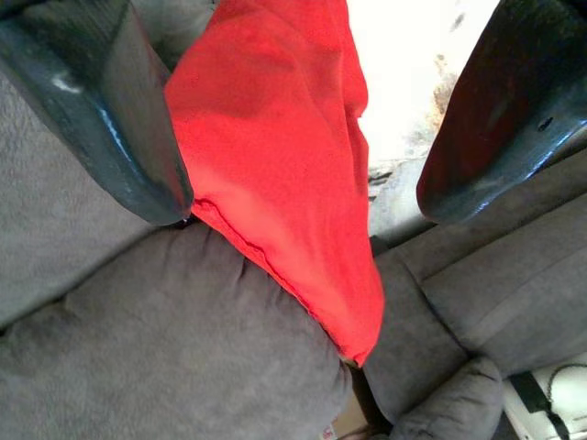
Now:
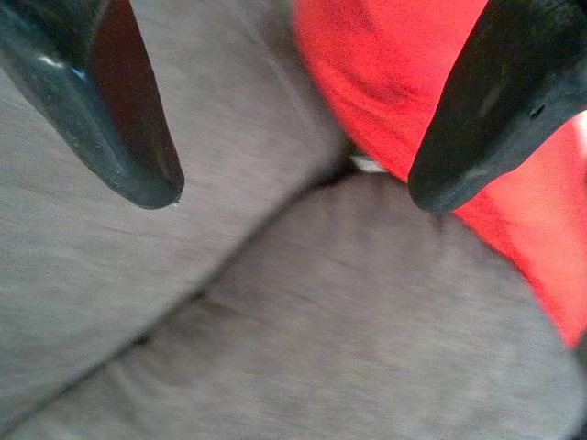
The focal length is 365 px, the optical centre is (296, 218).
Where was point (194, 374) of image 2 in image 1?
[37, 367]
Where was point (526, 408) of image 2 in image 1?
[284, 402]
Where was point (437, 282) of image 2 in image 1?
[231, 315]
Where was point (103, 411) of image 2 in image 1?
out of view
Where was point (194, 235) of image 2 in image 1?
[50, 257]
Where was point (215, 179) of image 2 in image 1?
[73, 217]
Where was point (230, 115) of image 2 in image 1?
hidden
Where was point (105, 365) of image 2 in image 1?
out of view
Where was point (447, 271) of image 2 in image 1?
[240, 307]
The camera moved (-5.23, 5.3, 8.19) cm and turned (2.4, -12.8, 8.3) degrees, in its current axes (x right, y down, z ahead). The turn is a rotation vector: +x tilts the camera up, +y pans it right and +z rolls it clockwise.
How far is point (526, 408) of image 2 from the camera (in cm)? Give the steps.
Match in image 1: (284, 402)
Lens distortion: small
With the camera's turn undone = (284, 402) rotated by (-2.4, 12.8, -8.3) degrees = (396, 421)
Shift in x = 396 - 526 = -130 px
Pixels from centre = 396 - 296 = 100 px
Depth = (focal length * move right - pixels from centre * move ahead) / shift = (365 * (-5.23) - 100 * 8.19) / (-130) = (-1908.95 - 819) / (-130) = -2727.95 / (-130) = 21.0 cm
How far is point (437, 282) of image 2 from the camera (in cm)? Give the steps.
Match in image 1: (231, 315)
Lens distortion: small
With the camera's turn undone = (231, 315) rotated by (-2.4, 12.8, -8.3) degrees = (328, 333)
Shift in x = 328 - 437 = -109 px
Pixels from centre = 328 - 296 = 32 px
Depth = (focal length * move right - pixels from centre * move ahead) / shift = (365 * (-5.23) - 32 * 8.19) / (-109) = (-1908.95 - 262.08) / (-109) = -2171.03 / (-109) = 19.9 cm
